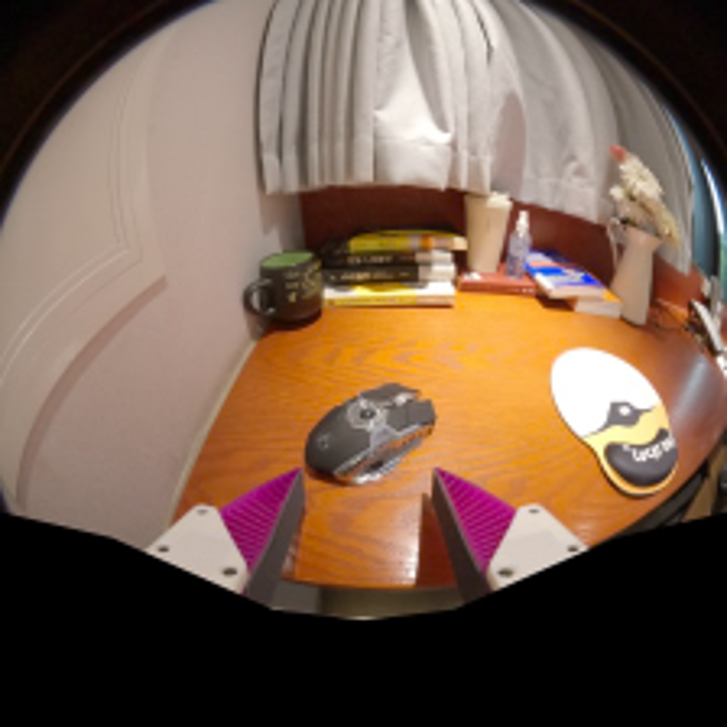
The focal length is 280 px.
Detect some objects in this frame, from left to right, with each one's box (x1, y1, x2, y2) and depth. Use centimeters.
dark green mug: [243, 250, 321, 325], 37.0 cm
black computer mouse: [305, 383, 435, 484], 21.7 cm
book: [318, 243, 454, 269], 47.0 cm
book: [321, 263, 458, 286], 44.9 cm
book: [325, 282, 458, 308], 43.9 cm
book: [344, 230, 467, 253], 46.1 cm
book: [458, 263, 539, 295], 47.7 cm
white cup: [464, 191, 513, 273], 42.6 cm
clear spray bottle: [506, 211, 532, 279], 43.1 cm
book: [526, 250, 607, 299], 43.5 cm

